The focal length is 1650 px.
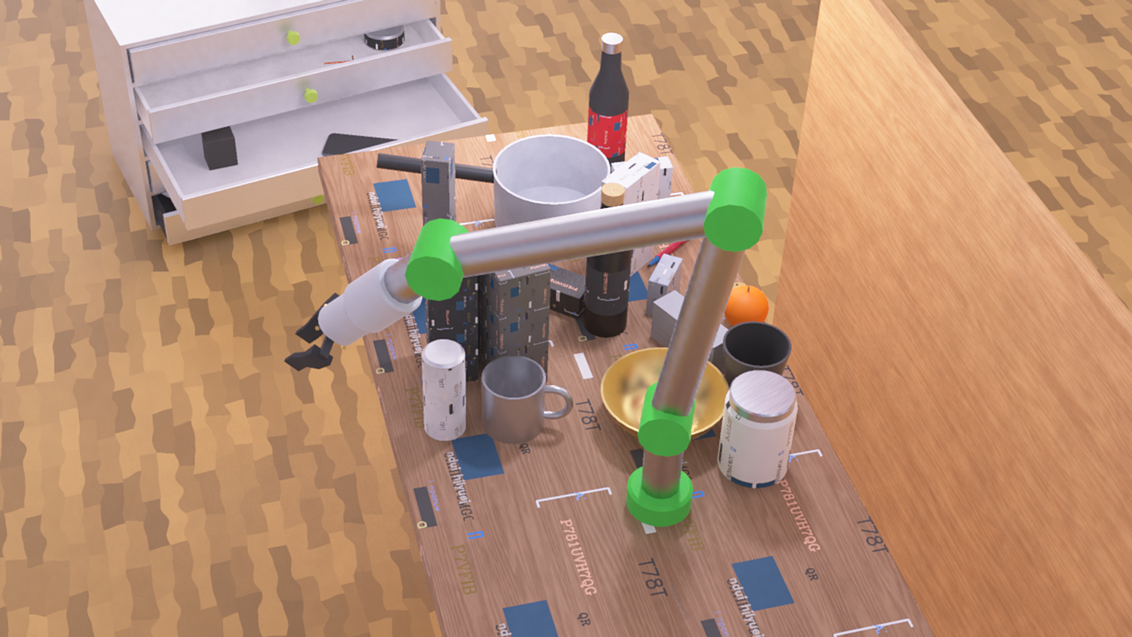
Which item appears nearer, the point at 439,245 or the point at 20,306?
the point at 439,245

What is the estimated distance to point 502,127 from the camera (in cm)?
375.2

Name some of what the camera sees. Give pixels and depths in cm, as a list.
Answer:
- pot (532,178): 249.2 cm
- cup (754,349): 217.7 cm

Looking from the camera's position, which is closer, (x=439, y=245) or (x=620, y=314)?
(x=439, y=245)

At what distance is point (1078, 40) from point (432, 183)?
2417 mm

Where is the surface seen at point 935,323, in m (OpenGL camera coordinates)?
(0.538, -0.008, -2.398)

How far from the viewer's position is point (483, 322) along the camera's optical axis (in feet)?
7.057

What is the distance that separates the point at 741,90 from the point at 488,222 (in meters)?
1.599

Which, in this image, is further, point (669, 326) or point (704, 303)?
point (669, 326)

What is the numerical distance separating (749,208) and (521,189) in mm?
862

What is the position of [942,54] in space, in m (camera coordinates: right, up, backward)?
(0.923, 0.648, -4.043)

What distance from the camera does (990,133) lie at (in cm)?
379.2

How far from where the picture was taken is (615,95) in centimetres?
243.9

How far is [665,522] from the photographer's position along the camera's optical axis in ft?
6.537

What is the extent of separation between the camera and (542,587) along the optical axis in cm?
192.6

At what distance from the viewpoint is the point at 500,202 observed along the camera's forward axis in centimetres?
237.5

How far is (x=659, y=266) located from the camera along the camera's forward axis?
7.483ft

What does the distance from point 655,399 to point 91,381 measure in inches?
60.91
